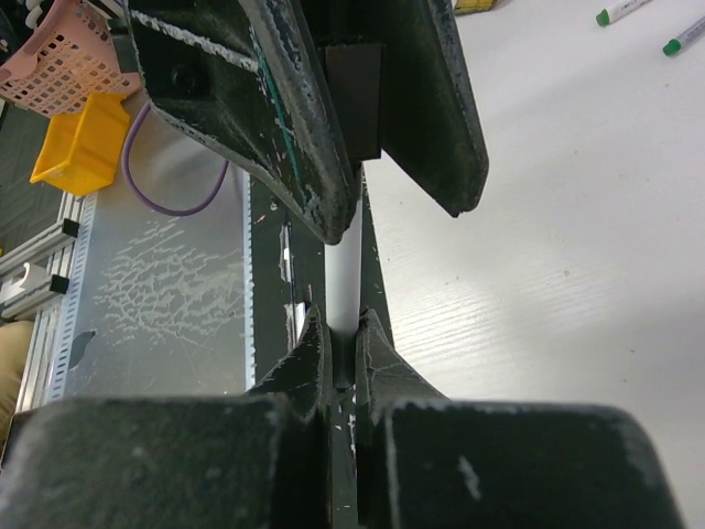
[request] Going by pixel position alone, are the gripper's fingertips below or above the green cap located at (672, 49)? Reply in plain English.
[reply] The gripper's fingertips appear below the green cap located at (672, 49) in the photo.
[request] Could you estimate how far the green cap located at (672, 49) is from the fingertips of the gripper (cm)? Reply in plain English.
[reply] It's 37.0 cm.
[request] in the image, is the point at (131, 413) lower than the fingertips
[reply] Yes.
